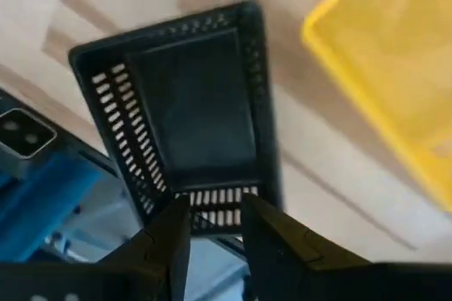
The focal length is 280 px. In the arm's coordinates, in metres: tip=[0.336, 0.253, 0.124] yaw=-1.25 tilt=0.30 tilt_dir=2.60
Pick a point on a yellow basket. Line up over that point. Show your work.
Yellow basket: pixel (386, 43)
Going straight down, the gripper lands at: (242, 96)
Gap right in the picture ≈ 0.089 m
Gap up in the picture ≈ 0.042 m
Picture right, in the arm's axes = (cos(yaw), sin(yaw)) = (cos(-1.25), sin(-1.25)) = (0.315, -0.949)
Picture up, in the arm's axes = (-sin(yaw), cos(yaw)) = (0.949, 0.315)
Move = gap right × picture right + gap up × picture up = 0.089 × (0.315, -0.949) + 0.042 × (0.949, 0.315) = (0.068, -0.071) m
New position = tip + move = (0.336, 0.253) + (0.068, -0.071) = (0.404, 0.182) m
Length of the move = √(0.068² + (-0.071)²) = 0.098 m
Lined up already (within 0.02 m)? 0.098 ≥ 0.02, so no
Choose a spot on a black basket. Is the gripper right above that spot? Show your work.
Black basket: pixel (171, 76)
Going straight down, the gripper lands at: (242, 96)
Gap right in the picture ≈ -0.056 m
Gap up in the picture ≈ 0.012 m
Picture right, in the arm's axes = (cos(yaw), sin(yaw)) = (cos(-1.25), sin(-1.25)) = (0.315, -0.949)
Picture up, in the arm's axes = (-sin(yaw), cos(yaw)) = (0.949, 0.315)
Move = gap right × picture right + gap up × picture up = -0.056 × (0.315, -0.949) + 0.012 × (0.949, 0.315) = (-0.006, 0.057) m
New position = tip + move = (0.336, 0.253) + (-0.006, 0.057) = (0.330, 0.310) m
Length of the move = √((-0.006)² + 0.057²) = 0.057 m
Lined up (within 0.02 m)? 0.057 ≥ 0.02, so no
